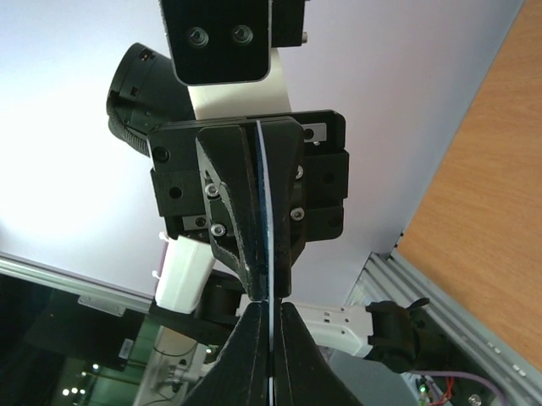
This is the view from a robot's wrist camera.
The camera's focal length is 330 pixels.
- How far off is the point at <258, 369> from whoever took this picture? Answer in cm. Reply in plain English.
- Close to 6.1 cm.
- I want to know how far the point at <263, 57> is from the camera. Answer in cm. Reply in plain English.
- The point at <263, 57> sits about 14.6 cm away.
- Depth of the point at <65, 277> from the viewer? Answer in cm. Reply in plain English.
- Roughly 73.1 cm from the viewpoint.
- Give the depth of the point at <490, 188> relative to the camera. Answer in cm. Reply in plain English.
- The camera is 55.9 cm from the point at <490, 188>.
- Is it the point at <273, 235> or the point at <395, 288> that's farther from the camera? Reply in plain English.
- The point at <395, 288>.
